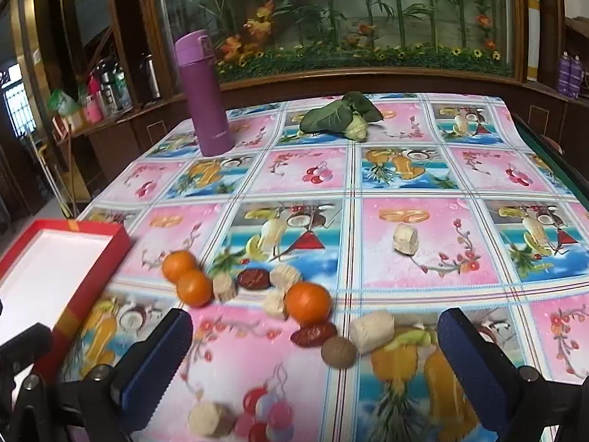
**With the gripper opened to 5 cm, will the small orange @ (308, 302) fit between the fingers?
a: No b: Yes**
b

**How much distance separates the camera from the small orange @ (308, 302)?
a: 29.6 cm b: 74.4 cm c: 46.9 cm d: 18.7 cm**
d

